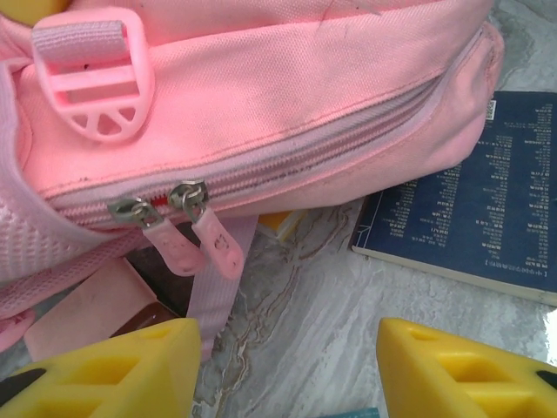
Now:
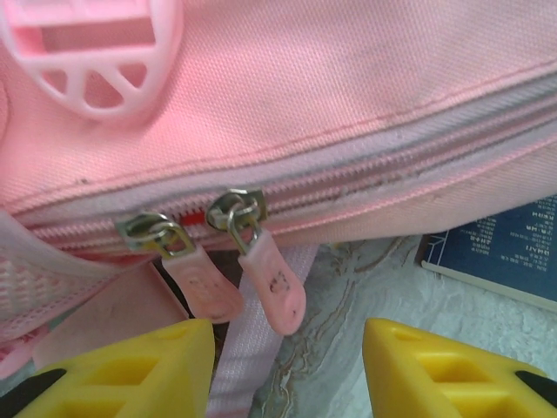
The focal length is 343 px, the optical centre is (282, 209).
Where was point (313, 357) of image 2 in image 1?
[265, 330]
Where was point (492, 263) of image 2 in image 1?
[405, 243]
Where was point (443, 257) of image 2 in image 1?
[368, 241]
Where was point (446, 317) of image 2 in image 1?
[371, 289]
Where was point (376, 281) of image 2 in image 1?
[316, 265]
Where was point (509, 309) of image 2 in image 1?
[420, 279]
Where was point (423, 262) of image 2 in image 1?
[353, 247]
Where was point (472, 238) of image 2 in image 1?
[390, 224]
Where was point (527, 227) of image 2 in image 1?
[433, 213]
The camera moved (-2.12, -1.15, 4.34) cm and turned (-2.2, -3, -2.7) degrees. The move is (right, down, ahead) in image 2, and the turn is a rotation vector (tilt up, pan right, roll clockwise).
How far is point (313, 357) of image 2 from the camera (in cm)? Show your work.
Match in image 1: (265, 330)
Lens distortion: small
Corrected for the turn = (265, 330) rotated by (2.2, 3, 2.7) degrees = (278, 315)
Disparity in y = 315 - 357 = -42 px
Pixels from centre = 315 - 209 = 106 px
Depth = (focal length × move down - pixels from centre × move ahead) / disparity = (343 × (-1.15) - 106 × 4.34) / (-42) = (-394.45 - 460.04) / (-42) = -854.49 / (-42) = 20.3 cm
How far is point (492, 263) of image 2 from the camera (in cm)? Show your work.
Match in image 1: (405, 243)
Lens distortion: small
Corrected for the turn = (405, 243) rotated by (2.2, 3, 2.7) degrees = (424, 237)
Disparity in x = 424 - 492 = -68 px
Pixels from centre = 424 - 282 = 142 px
Depth = (focal length × move right - pixels from centre × move ahead) / disparity = (343 × (-2.12) - 142 × 4.34) / (-68) = (-727.16 - 616.28) / (-68) = -1343.44 / (-68) = 19.8 cm
